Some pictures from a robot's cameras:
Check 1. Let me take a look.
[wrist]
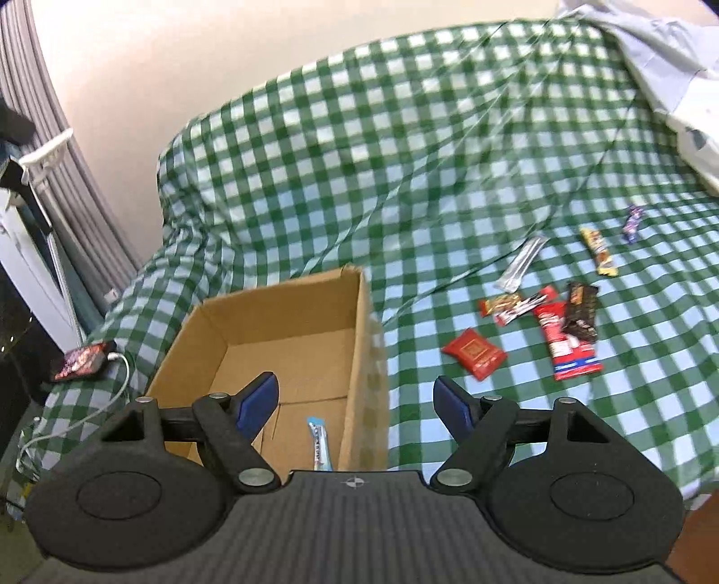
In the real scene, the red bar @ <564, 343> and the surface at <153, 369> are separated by 607 mm, point to point.
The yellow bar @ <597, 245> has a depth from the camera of 458 mm.
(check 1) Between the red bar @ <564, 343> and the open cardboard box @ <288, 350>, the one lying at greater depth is the open cardboard box.
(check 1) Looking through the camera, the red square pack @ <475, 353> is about 416 mm away.
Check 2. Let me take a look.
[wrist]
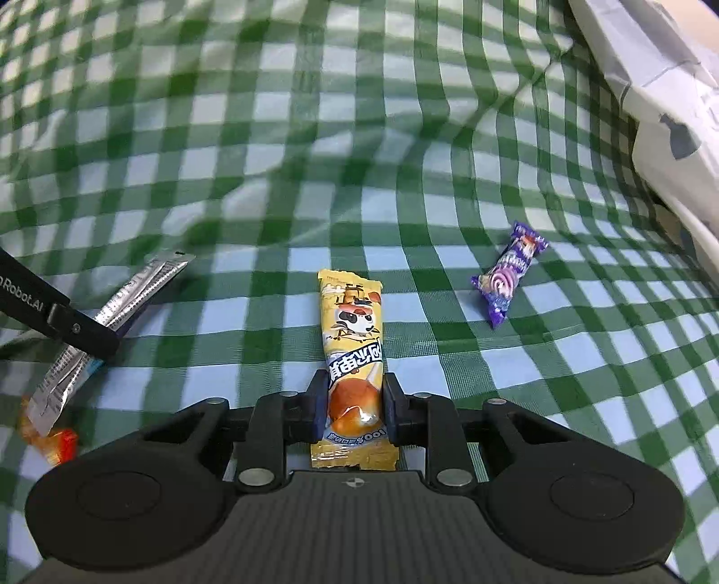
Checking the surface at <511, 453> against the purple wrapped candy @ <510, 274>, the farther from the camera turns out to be the purple wrapped candy @ <510, 274>.
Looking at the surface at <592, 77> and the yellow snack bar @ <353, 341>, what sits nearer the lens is the yellow snack bar @ <353, 341>.
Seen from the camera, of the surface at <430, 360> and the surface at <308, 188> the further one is the surface at <308, 188>.
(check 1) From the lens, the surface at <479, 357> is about 408 mm away.
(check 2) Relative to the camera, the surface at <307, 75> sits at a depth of 258 mm.
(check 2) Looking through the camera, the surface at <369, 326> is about 156 mm away.
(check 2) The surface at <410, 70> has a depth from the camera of 271 mm.
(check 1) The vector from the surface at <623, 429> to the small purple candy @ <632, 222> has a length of 424 mm.
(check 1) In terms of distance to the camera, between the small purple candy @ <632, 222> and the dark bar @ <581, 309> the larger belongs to the small purple candy.
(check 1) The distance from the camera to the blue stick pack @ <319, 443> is 358 mm.
